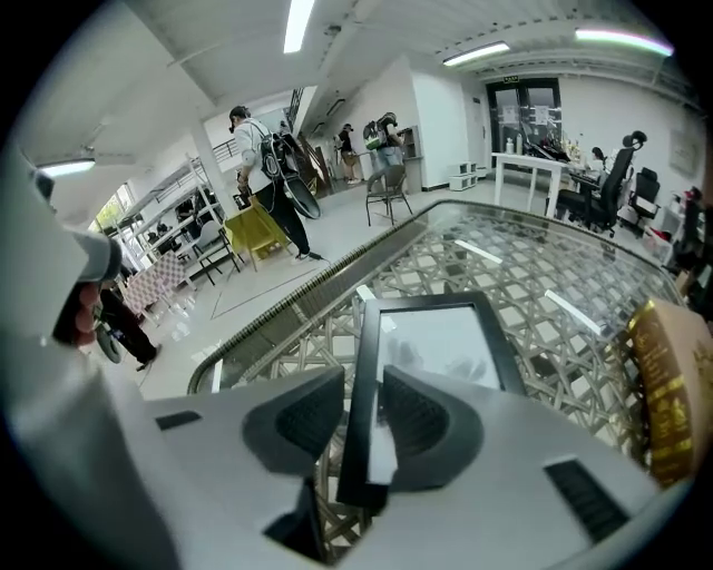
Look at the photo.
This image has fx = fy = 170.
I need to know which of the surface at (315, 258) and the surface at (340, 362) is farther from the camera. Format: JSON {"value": "surface at (315, 258)"}
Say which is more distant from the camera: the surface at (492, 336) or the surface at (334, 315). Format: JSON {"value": "surface at (334, 315)"}
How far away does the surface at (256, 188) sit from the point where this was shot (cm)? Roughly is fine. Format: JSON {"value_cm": 116}
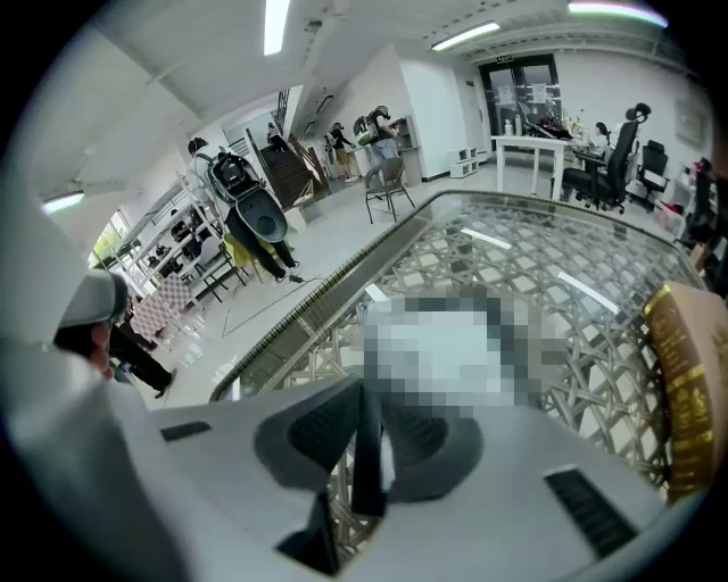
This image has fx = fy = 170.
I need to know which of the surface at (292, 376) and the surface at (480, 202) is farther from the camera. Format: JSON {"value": "surface at (480, 202)"}
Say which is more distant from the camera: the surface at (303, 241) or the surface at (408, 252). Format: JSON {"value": "surface at (303, 241)"}
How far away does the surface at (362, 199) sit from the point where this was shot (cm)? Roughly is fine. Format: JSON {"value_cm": 320}
